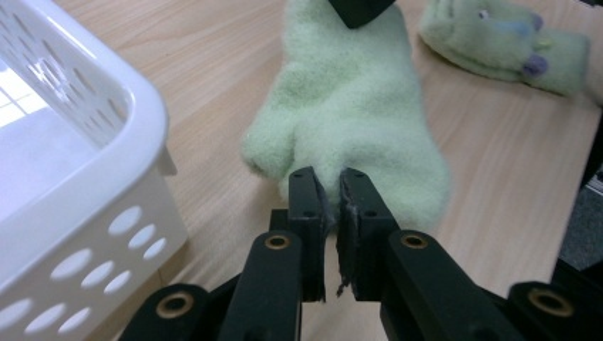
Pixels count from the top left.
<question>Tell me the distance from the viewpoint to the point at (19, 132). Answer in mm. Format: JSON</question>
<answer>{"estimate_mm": 148}</answer>
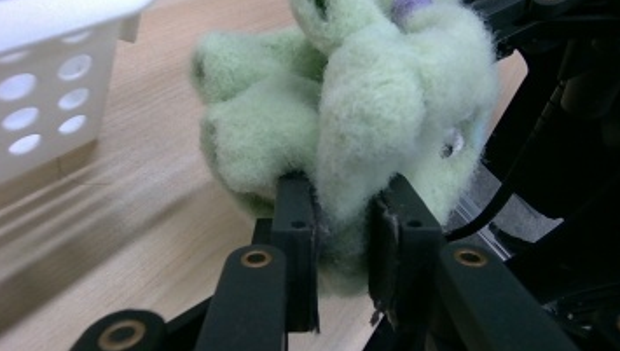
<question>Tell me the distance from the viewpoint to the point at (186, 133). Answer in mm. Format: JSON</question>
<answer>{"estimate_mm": 170}</answer>
